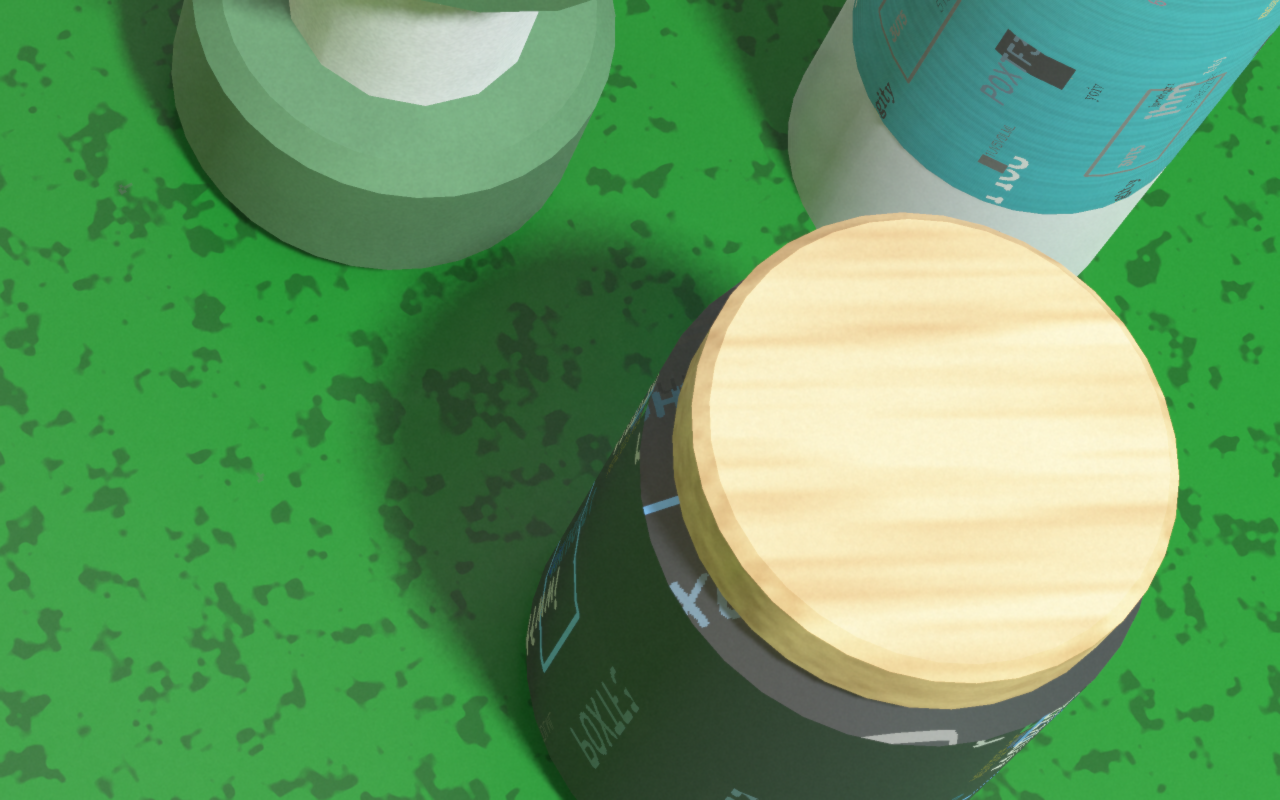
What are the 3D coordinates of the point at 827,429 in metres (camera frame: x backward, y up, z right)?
(-0.515, -0.004, 0.026)

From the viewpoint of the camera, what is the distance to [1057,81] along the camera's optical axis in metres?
0.574

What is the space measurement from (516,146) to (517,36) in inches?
0.72

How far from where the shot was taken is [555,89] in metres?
0.606

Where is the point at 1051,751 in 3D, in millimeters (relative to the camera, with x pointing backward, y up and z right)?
(-619, -58, 68)

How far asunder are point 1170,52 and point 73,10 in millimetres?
188

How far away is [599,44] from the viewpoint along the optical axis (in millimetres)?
613

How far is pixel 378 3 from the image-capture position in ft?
1.885

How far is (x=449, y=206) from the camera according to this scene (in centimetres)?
60.2

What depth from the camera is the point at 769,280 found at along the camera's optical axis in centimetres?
52.2

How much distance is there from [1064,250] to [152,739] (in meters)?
0.172

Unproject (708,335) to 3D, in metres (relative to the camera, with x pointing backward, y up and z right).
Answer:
(-0.518, 0.009, 0.009)

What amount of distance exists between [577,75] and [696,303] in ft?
0.164

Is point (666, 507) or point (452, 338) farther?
point (452, 338)

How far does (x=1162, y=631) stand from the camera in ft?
2.075

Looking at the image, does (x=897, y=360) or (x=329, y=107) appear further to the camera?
(x=329, y=107)

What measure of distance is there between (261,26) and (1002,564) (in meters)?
0.161

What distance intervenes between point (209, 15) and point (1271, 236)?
19.6 cm

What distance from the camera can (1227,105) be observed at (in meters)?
0.678

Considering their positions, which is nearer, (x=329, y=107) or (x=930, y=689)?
(x=930, y=689)

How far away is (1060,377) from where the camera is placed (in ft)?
1.727
